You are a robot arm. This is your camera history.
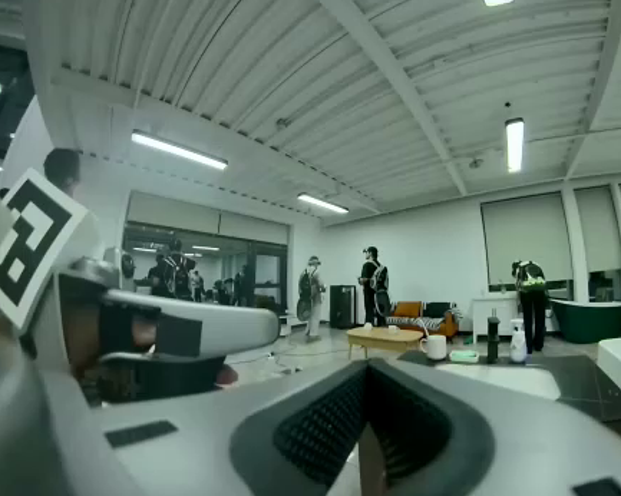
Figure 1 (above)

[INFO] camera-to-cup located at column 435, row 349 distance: 74 cm
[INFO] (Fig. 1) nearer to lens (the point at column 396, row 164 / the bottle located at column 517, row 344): the bottle located at column 517, row 344
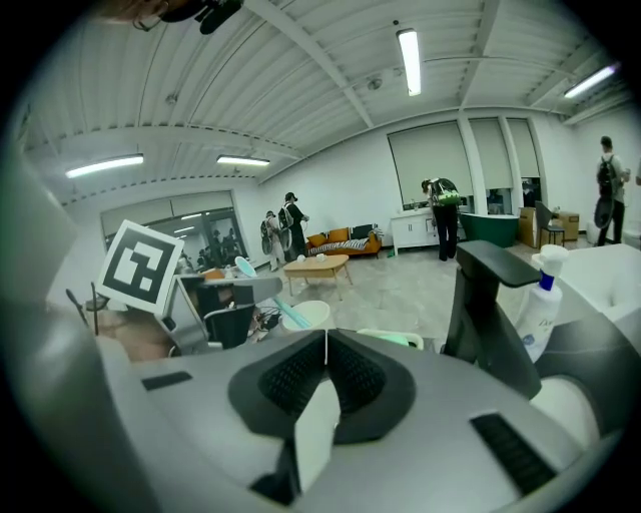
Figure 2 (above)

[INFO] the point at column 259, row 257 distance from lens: 487 cm
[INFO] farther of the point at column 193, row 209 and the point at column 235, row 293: the point at column 193, row 209
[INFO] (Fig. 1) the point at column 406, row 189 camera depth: 400 cm
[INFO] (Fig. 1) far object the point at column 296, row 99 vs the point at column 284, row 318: the point at column 284, row 318
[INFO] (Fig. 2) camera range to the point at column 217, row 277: 332 cm
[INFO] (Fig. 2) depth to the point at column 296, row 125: 240 cm
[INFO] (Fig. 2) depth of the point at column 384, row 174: 305 cm
